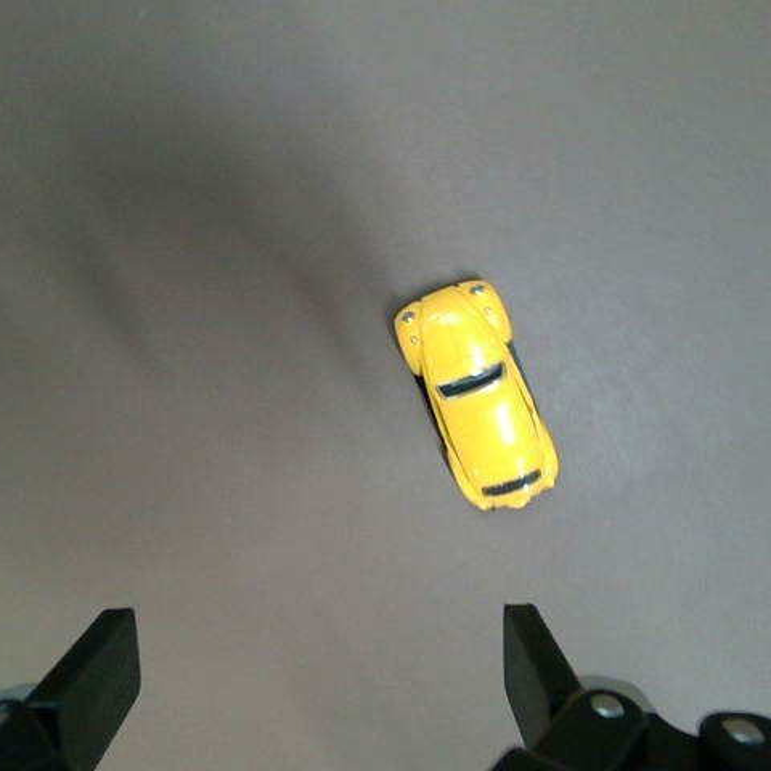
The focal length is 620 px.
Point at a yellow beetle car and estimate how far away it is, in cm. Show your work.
Location: (453, 333)
Endpoints: (437, 291), (525, 503)
Span in the image = √((525 − 437)² + (503 − 291)²) = 230 px
Actual span ≈ 9.5 cm
Distance from the camera = focal length × actual span ÷ span in the image = 620 × 9.5 ÷ 230 = 25.6 cm
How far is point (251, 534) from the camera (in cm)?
30.7
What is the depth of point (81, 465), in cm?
30.4
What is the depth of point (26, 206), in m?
0.273
